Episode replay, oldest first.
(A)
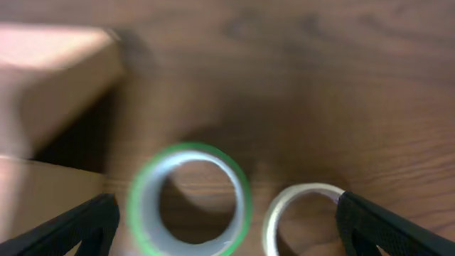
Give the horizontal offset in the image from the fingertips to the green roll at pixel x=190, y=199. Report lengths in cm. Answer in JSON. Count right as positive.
{"right_cm": -3.3}

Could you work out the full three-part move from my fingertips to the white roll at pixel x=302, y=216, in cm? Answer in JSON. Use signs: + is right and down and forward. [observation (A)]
{"right_cm": 7.0, "down_cm": 9.0, "forward_cm": 8.6}

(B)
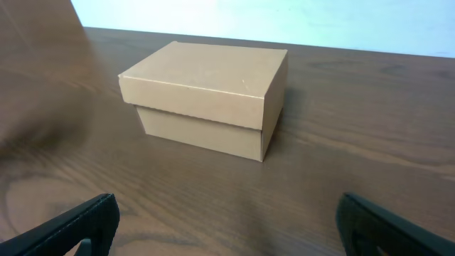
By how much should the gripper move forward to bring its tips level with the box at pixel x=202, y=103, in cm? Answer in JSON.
{"estimate_cm": 18.3}

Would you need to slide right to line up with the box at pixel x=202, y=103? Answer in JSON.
{"estimate": false}

